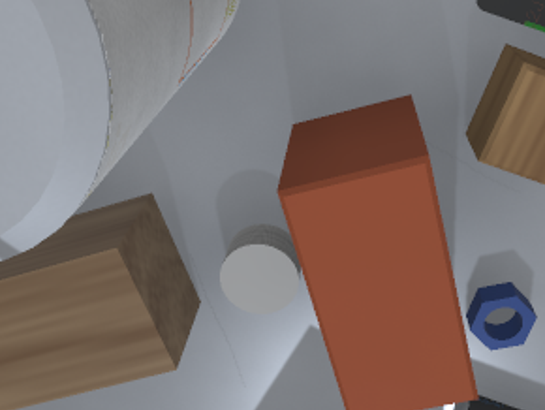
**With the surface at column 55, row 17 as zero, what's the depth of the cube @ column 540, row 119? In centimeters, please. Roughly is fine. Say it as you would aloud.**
ten centimetres

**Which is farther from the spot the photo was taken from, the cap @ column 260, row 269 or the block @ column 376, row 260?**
the cap

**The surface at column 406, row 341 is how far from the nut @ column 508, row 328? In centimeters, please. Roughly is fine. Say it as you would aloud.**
seven centimetres

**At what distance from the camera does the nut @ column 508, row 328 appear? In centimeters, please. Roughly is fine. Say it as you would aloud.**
twenty-four centimetres

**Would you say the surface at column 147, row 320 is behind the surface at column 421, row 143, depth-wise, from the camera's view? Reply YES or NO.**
YES

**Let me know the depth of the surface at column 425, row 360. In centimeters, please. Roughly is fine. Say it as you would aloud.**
nineteen centimetres

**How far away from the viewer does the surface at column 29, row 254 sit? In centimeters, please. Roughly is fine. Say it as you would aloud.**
twenty-two centimetres

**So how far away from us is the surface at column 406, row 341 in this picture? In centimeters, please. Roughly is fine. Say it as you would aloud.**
eighteen centimetres

